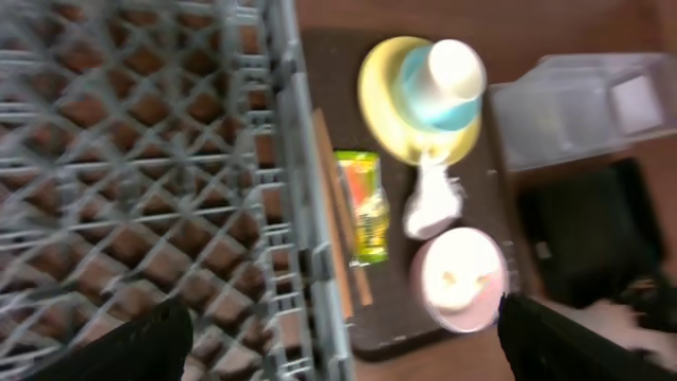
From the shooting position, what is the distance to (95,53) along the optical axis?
1.114 ft

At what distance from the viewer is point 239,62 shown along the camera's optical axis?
1.260 ft

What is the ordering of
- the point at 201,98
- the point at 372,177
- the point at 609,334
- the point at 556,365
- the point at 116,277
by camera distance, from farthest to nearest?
the point at 609,334 > the point at 372,177 > the point at 201,98 > the point at 116,277 > the point at 556,365

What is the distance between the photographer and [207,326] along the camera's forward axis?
1.099 feet

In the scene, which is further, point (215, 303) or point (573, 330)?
point (215, 303)

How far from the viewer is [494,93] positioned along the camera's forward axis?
530 millimetres

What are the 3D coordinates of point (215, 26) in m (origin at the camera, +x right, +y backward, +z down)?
(-0.142, -0.386, -0.186)

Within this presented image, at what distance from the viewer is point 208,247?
34.4 cm

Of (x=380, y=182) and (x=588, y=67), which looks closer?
(x=380, y=182)

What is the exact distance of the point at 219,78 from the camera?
37.7 centimetres

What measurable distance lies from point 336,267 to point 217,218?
0.466 ft

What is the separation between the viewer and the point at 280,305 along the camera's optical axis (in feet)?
1.19

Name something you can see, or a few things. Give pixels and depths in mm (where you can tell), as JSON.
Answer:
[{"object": "wrapper", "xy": [360, 203], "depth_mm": 417}, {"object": "chopsticks", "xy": [333, 238]}, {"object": "white bowl", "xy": [459, 277], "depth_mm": 441}]

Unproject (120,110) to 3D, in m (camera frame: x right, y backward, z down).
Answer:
(-0.217, -0.334, -0.079)

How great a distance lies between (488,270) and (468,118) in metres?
0.20

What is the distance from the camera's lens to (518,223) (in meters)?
0.51

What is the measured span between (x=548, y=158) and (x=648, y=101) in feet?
0.72

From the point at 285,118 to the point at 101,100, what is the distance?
0.18m
